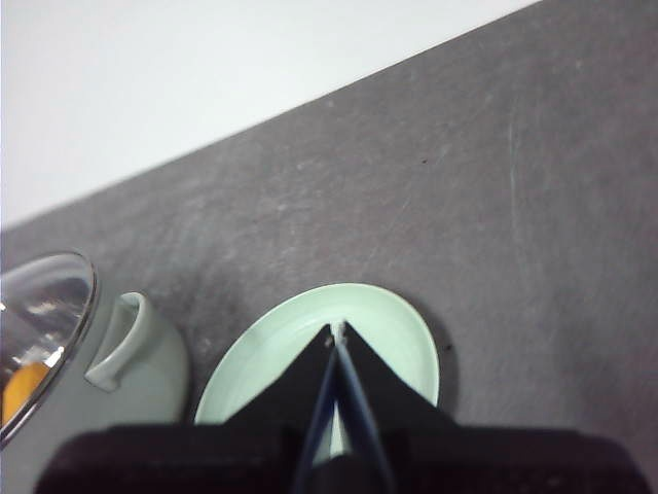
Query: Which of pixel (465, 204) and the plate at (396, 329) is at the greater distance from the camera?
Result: Pixel (465, 204).
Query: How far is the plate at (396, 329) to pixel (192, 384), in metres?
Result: ~0.208 metres.
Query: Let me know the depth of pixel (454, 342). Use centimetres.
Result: ~35.0 centimetres.
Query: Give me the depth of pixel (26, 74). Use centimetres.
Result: ~77.0 centimetres.
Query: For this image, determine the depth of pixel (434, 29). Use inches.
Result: ~27.5 inches.
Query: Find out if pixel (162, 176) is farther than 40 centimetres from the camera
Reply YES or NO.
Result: YES.
